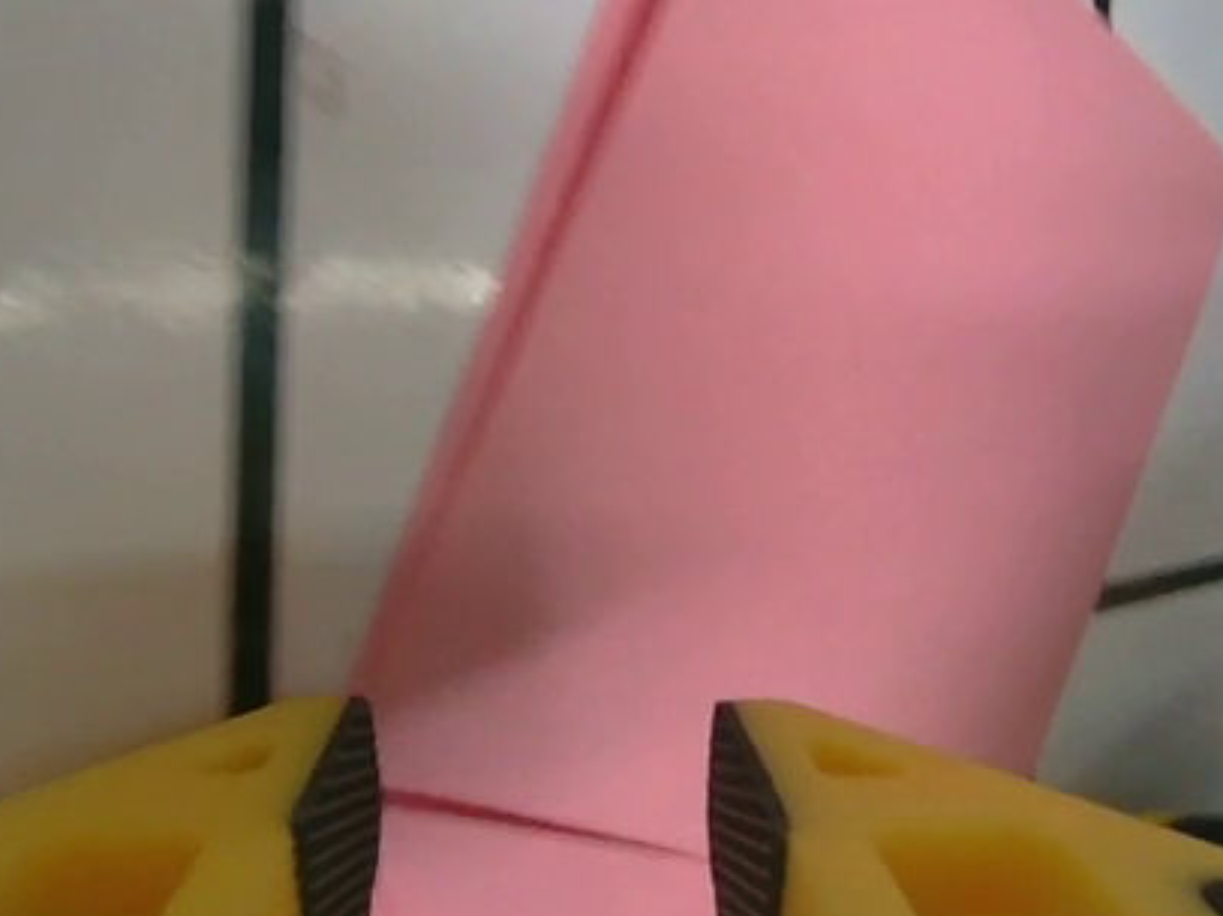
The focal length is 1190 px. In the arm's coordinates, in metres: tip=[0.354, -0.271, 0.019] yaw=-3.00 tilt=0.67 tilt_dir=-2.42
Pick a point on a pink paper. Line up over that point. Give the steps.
Pink paper: at (803, 439)
Where the gripper would land: (478, 705)
Gap right in the image ≈ 0.038 m
Gap up in the image ≈ 0.019 m
Image right, in the arm's axes = (cos(yaw), sin(yaw)) = (cos(-3.00), sin(-3.00)) = (-0.990, -0.141)
Image up, in the arm's axes = (-sin(yaw), cos(yaw)) = (0.141, -0.990)
Move = gap right × image right + gap up × image up = 0.038 × (-0.990, -0.141) + 0.019 × (0.141, -0.990) = (-0.035, -0.024) m
New position = tip + move = (0.354, -0.271) + (-0.035, -0.024) = (0.319, -0.295) m
Distance to move = √((-0.035)² + (-0.024)²) = 0.042 m
Already lined up (within 0.02 m)? 0.042 ≥ 0.02, so no
